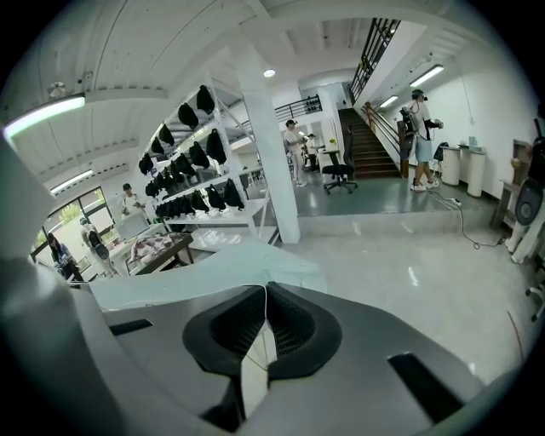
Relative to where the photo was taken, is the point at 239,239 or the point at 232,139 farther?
the point at 239,239

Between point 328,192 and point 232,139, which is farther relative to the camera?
point 328,192

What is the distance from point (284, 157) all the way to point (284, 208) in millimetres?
589

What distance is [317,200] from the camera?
2066 millimetres

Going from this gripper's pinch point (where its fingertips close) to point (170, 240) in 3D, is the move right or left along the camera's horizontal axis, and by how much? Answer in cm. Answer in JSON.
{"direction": "left", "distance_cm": 92.0}

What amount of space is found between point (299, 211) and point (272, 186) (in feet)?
2.07

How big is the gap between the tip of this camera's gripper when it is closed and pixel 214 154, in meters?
1.07

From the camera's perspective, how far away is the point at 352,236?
1.47 m

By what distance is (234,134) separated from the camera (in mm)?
1278

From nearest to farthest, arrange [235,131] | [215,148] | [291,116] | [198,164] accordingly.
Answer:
[215,148] → [198,164] → [235,131] → [291,116]

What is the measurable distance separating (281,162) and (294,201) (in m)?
0.50

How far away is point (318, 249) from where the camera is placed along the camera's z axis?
1441mm

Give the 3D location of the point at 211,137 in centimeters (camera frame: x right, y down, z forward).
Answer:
(-45.3, -62.9, 84.5)

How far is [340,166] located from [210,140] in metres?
2.06

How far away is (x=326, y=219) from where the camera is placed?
4.963 feet

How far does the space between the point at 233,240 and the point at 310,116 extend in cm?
675.5

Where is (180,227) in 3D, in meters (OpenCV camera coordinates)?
(-1.949, 0.186, 2.447)

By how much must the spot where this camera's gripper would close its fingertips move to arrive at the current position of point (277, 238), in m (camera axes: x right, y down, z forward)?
(0.098, 0.219, 1.650)

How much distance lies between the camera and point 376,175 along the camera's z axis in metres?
2.47

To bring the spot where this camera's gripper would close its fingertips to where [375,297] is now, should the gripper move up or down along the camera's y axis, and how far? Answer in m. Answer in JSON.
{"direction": "down", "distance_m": 0.567}

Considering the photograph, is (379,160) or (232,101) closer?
(232,101)

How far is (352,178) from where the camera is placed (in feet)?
8.77

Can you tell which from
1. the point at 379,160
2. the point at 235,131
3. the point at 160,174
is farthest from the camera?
the point at 379,160

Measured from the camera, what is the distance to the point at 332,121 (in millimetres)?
2464

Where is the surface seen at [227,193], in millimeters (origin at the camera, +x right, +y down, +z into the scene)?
(-348, -207, 1010)

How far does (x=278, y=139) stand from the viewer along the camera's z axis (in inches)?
49.33

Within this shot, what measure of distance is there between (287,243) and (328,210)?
0.70 m
